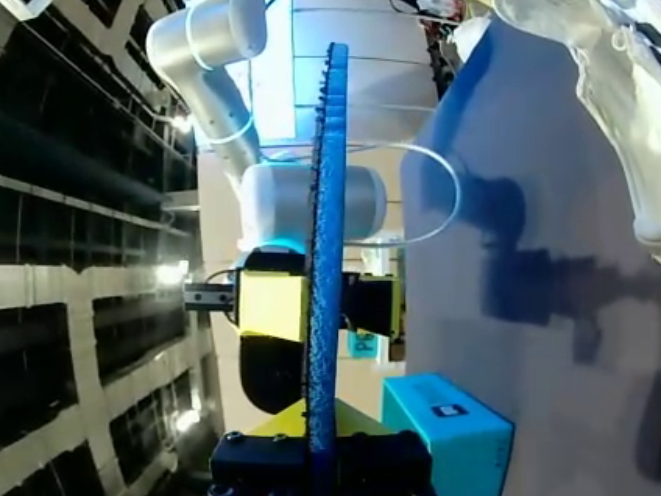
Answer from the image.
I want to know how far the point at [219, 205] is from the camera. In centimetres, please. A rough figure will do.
about 226 cm

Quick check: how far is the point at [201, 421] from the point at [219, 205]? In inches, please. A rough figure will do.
about 240 in

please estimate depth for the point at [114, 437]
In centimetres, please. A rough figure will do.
about 381 cm

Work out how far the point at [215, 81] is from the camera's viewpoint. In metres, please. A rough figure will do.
about 0.46 m

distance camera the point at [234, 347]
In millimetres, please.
about 2483 mm

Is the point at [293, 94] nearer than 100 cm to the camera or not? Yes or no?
no

